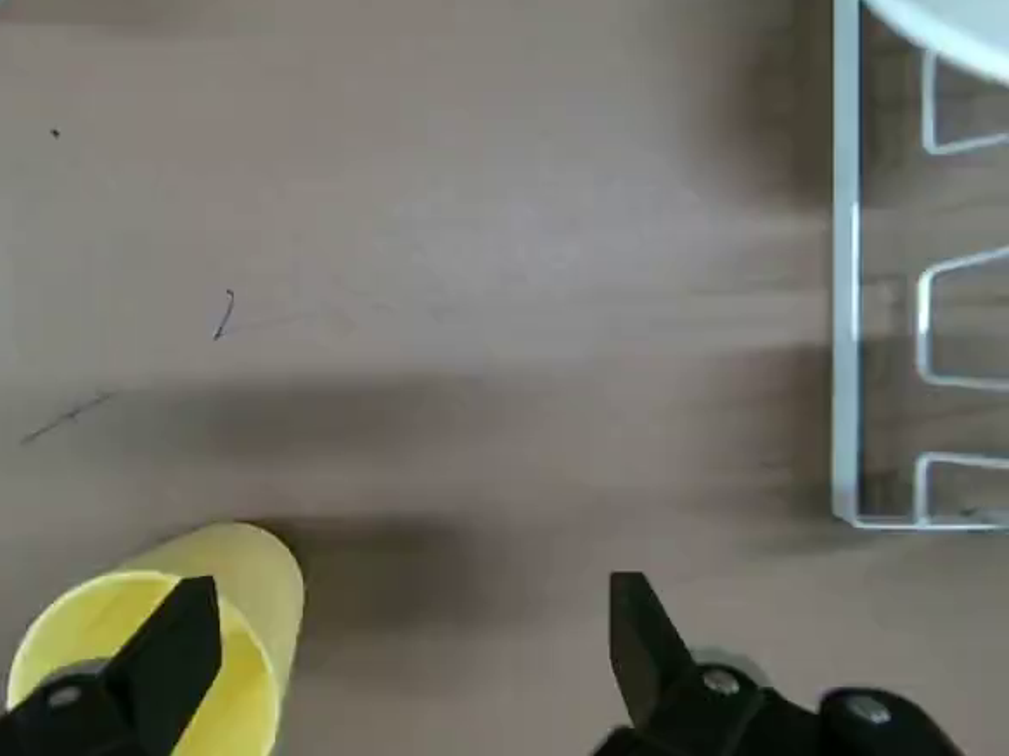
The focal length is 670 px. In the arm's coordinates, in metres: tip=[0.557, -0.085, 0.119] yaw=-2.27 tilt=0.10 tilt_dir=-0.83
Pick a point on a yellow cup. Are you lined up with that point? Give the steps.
Yellow cup: at (87, 625)
Where the gripper would land: (433, 476)
Offset right in the picture ≈ -0.109 m
Offset up in the picture ≈ -0.035 m
Picture right, in the arm's axes = (cos(yaw), sin(yaw)) = (cos(-2.27), sin(-2.27)) = (-0.644, -0.765)
Picture up, in the arm's axes = (-sin(yaw), cos(yaw)) = (0.765, -0.644)
Move = offset right × picture right + offset up × picture up = -0.109 × (-0.644, -0.765) + (-0.035) × (0.765, -0.644) = (0.043, 0.106) m
Goal = tip + move = (0.557, -0.085) + (0.043, 0.106) = (0.600, 0.021) m
Distance to move = √(0.043² + 0.106²) = 0.114 m
Lined up (within 0.02 m)? 0.114 ≥ 0.02, so no
